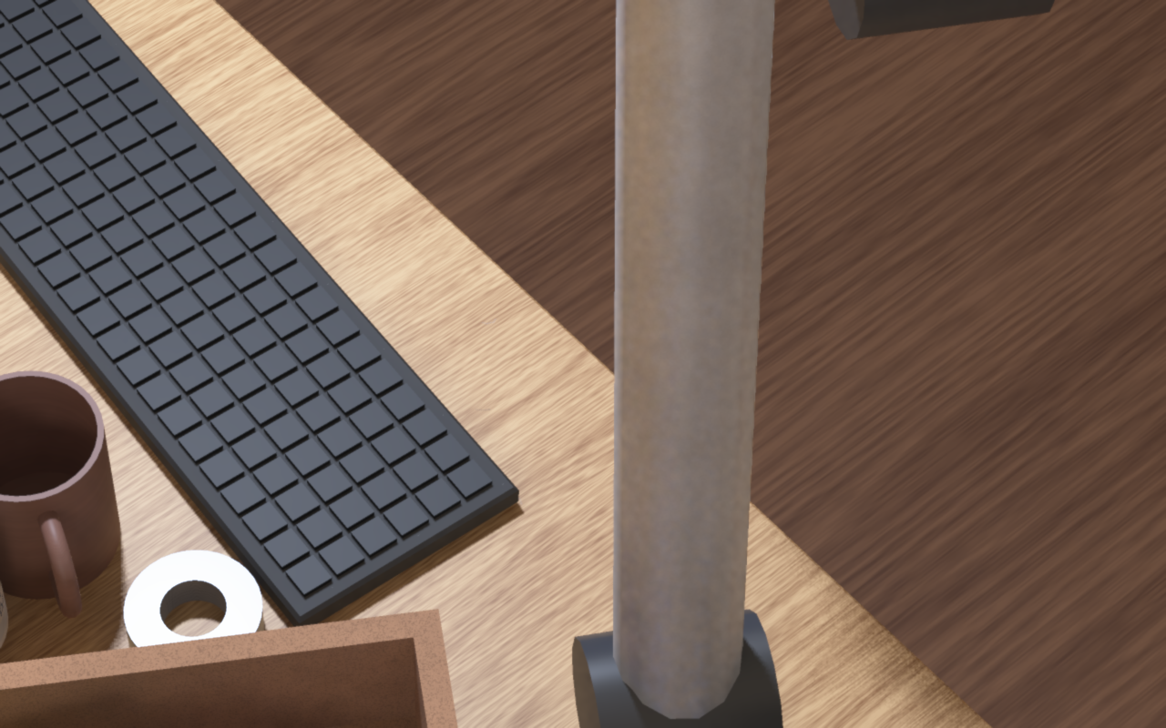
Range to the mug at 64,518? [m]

1.43

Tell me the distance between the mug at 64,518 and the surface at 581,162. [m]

1.26

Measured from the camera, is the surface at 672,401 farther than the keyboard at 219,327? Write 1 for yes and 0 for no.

0

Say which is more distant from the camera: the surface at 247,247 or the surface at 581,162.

surface at 581,162

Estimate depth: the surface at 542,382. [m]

1.56

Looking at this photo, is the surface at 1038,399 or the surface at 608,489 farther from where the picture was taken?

surface at 1038,399

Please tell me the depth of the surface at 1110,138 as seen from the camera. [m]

2.67

